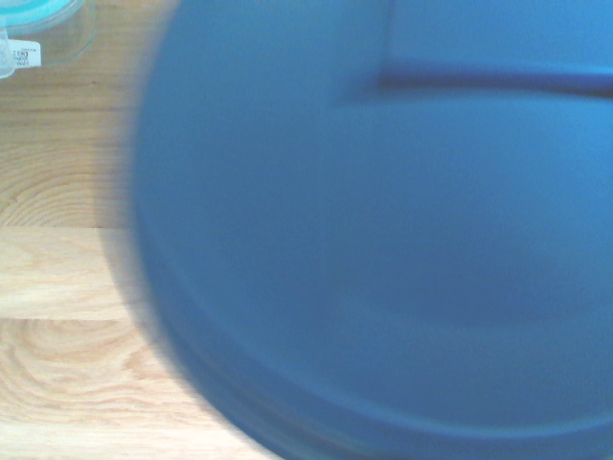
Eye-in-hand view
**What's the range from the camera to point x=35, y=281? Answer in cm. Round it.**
around 34 cm

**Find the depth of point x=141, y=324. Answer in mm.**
around 330 mm

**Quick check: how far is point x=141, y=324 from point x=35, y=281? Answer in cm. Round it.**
around 7 cm

